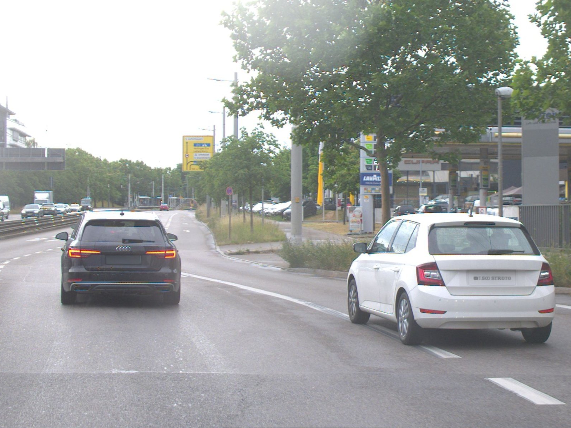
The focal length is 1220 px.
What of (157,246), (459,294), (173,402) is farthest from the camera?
(157,246)

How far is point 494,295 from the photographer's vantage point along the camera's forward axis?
490 inches

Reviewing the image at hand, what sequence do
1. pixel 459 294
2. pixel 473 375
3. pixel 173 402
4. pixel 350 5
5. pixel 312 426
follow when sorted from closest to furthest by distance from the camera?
pixel 312 426, pixel 173 402, pixel 473 375, pixel 459 294, pixel 350 5

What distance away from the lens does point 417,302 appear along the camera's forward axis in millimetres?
13188

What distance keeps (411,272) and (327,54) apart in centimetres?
1582

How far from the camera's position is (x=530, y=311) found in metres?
12.4

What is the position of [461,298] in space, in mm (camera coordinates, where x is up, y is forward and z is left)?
(-857, 12439, -1790)

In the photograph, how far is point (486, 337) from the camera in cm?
1252

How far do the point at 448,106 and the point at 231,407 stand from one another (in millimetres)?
24544

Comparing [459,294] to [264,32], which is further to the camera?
[264,32]

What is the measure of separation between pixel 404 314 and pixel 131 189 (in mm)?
5160

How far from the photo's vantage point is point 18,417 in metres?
9.07

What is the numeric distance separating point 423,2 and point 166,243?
12707 mm

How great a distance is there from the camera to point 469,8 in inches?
1261

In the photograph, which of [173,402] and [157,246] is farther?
[157,246]

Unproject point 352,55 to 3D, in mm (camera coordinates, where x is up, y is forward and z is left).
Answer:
(3771, 29180, -1597)

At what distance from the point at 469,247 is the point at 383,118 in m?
17.5

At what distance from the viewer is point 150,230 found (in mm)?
17278

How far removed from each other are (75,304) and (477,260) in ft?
22.7

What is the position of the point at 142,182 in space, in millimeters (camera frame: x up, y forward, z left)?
(444, 17151, 2003)

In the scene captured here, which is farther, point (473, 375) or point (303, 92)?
point (303, 92)

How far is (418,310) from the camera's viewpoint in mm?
12866

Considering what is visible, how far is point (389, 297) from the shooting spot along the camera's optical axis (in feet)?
47.4
